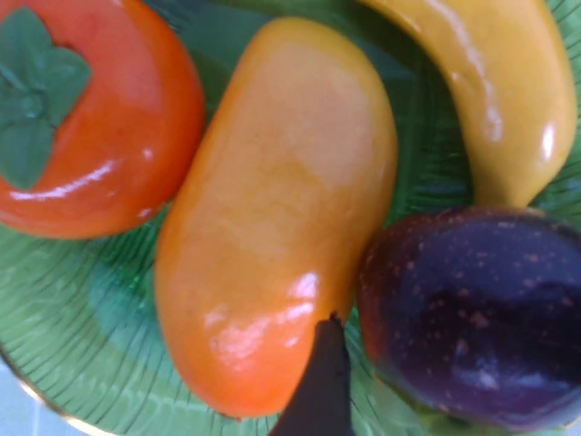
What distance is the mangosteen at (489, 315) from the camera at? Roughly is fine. approximately 11 centimeters
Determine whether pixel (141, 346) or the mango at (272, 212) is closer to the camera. the mango at (272, 212)
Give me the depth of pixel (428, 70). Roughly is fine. approximately 19 centimeters
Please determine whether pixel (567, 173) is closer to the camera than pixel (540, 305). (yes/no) no
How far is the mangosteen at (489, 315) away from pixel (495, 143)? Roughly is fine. approximately 7 centimeters
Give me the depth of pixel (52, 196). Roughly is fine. approximately 15 centimeters
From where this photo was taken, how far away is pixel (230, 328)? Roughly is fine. approximately 14 centimeters
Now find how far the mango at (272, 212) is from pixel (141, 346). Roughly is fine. approximately 11 centimeters
